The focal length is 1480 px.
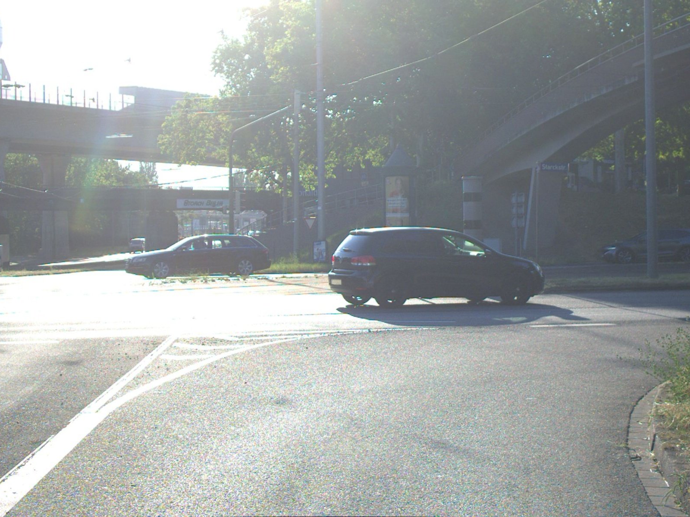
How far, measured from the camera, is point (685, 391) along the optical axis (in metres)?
12.4

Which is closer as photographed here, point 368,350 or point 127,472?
point 127,472

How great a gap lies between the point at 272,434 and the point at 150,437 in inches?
36.7

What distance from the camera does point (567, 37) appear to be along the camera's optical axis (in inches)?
3125

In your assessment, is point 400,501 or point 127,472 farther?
point 127,472

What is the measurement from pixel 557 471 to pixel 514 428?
83.6 inches

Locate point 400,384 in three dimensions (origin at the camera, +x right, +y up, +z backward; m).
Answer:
(0.54, -1.22, -14.47)

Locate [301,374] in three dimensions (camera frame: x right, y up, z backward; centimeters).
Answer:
(-45, -119, -1529)

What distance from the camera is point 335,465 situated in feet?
31.1

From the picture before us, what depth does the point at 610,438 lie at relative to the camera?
35.9 ft

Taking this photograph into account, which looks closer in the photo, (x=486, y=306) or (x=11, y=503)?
(x=11, y=503)

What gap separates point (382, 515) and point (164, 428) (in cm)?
375

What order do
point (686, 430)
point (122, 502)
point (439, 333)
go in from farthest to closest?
1. point (439, 333)
2. point (686, 430)
3. point (122, 502)

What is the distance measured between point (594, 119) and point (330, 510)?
55.7 meters

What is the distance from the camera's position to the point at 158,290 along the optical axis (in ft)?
111

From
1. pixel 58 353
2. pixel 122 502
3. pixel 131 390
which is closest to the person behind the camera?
pixel 122 502

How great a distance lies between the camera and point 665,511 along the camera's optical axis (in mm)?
8149

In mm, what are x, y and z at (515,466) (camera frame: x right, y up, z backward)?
(1117, -1356, -9698)

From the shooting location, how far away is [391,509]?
8.07 meters

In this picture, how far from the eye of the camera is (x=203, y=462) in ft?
31.7

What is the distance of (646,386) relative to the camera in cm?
1454

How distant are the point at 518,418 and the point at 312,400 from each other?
202cm

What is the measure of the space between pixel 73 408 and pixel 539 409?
397 cm
